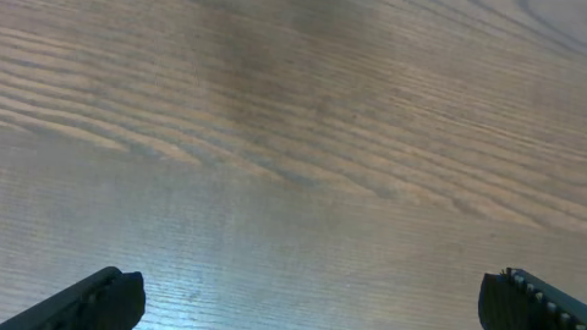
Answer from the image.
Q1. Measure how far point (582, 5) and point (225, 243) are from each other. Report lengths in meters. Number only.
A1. 0.473

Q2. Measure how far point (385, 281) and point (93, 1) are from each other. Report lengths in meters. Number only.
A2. 0.357

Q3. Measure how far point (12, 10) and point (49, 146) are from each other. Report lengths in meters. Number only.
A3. 0.118

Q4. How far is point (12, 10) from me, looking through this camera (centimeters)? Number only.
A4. 33.2

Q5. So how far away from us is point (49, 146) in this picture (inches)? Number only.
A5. 12.9

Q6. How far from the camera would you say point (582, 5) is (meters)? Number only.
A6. 0.432

